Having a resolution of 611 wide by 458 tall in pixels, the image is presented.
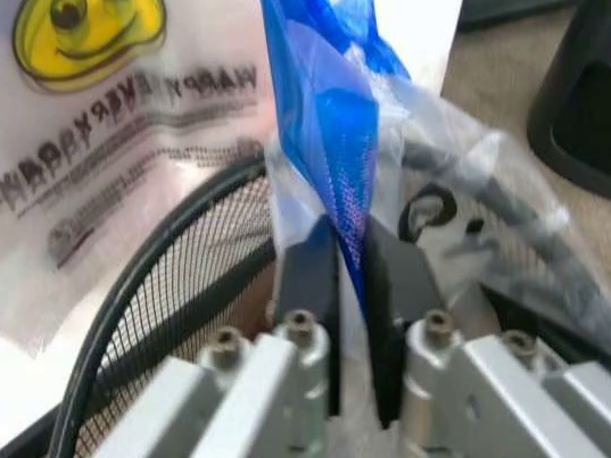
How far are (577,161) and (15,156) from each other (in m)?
0.764

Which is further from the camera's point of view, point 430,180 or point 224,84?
point 224,84

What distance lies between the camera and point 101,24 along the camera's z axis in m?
0.262

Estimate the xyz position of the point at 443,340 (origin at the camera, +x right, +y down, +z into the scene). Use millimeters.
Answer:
(33, 20, 85)

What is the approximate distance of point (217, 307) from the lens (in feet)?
1.765

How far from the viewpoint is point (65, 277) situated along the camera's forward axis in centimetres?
33.5

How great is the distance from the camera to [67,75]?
26.0cm

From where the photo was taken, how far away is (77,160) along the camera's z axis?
29.5 centimetres

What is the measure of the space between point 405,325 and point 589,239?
668 mm

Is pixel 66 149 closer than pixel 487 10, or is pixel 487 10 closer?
pixel 66 149

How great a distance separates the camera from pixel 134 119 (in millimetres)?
317

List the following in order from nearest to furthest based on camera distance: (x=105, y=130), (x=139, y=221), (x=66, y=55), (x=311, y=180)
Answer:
(x=311, y=180)
(x=66, y=55)
(x=105, y=130)
(x=139, y=221)

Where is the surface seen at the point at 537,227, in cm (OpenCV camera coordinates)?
(9.1, 0.0, 14.0)

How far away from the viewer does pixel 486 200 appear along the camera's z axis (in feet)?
0.473

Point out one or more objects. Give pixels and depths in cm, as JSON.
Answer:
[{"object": "garbage bag", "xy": [453, 181], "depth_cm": 14.6}]

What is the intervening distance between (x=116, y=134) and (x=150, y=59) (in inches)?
2.32

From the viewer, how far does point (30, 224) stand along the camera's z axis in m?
0.289

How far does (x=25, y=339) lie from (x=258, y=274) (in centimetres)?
30.1
